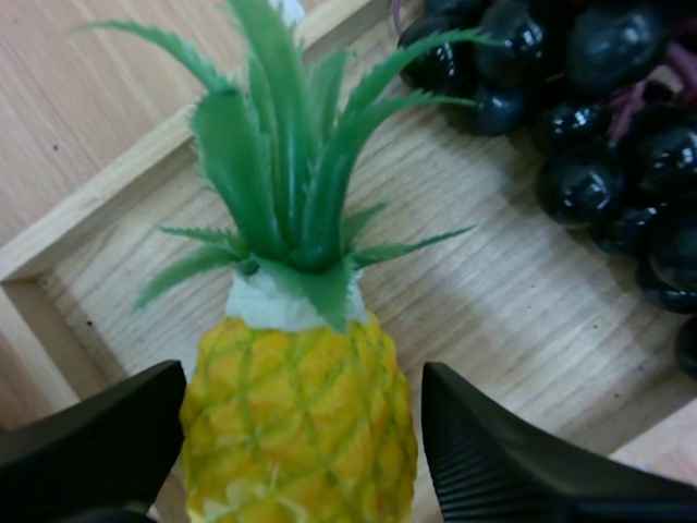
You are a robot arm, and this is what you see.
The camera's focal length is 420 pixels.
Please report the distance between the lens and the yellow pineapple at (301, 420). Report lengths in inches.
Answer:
3.2
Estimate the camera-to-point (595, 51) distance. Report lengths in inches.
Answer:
3.5
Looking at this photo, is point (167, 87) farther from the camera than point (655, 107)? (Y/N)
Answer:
Y.
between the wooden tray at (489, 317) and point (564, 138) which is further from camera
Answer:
wooden tray at (489, 317)
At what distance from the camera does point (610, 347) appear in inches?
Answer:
5.3
